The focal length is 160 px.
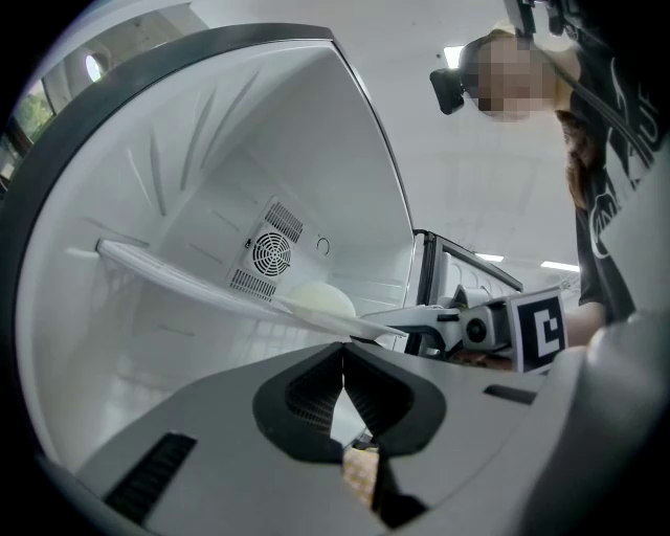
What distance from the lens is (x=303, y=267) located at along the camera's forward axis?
0.349 meters

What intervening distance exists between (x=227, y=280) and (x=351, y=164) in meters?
0.258

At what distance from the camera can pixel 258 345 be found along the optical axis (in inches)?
10.62

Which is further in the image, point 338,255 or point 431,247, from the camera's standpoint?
point 338,255

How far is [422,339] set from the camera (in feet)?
0.821

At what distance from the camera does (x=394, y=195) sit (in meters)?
0.243

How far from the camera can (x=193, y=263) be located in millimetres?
175

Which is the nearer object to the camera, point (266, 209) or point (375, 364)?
point (375, 364)

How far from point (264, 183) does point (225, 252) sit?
14.0cm

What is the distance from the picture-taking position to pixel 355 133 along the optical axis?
165 mm

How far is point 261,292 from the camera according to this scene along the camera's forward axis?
0.879 feet

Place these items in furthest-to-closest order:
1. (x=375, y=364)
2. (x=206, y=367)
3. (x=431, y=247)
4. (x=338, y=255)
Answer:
(x=338, y=255), (x=431, y=247), (x=206, y=367), (x=375, y=364)

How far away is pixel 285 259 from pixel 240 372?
0.849 feet

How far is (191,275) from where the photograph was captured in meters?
0.172

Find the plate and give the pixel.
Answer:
(319, 302)

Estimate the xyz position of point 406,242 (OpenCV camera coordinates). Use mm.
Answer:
(157, -57, 337)

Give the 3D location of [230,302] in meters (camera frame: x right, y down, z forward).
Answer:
(-0.066, 0.022, 0.087)
